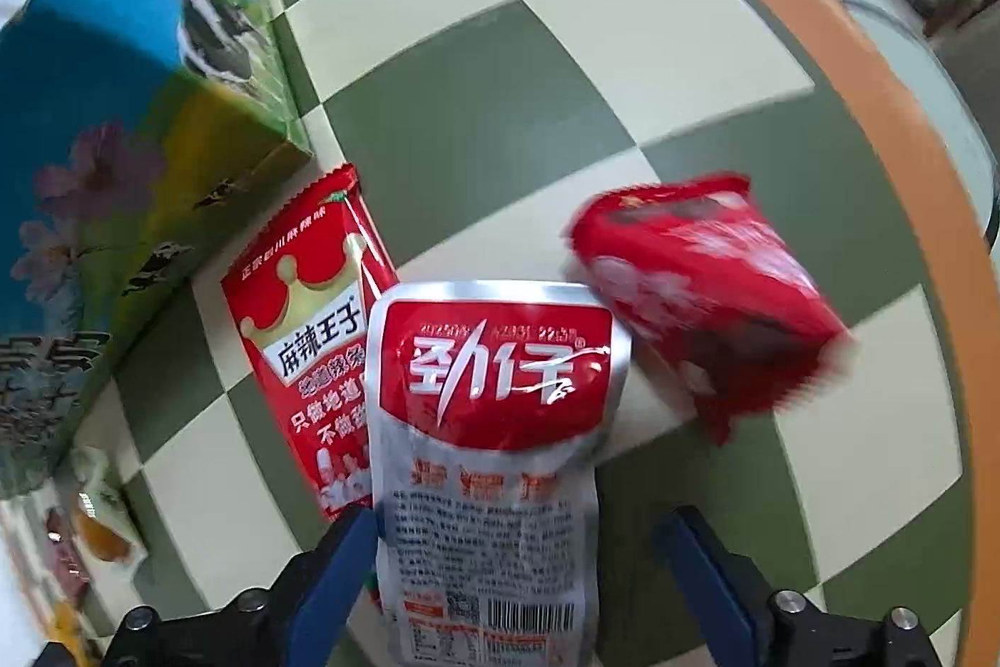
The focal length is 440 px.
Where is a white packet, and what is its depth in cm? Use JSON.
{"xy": [493, 386], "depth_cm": 10.4}
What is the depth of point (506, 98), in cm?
11.4
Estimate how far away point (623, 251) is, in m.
0.089
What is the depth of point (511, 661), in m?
0.119
